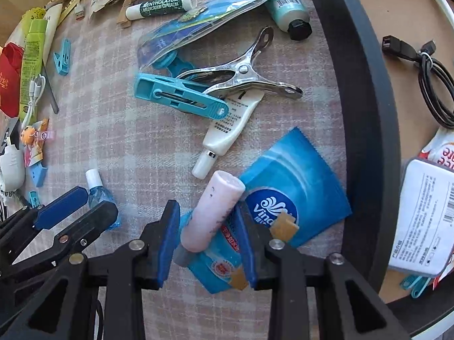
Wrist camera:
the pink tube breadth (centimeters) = 1.8
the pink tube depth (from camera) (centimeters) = 10.9
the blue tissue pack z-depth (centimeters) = 11.5
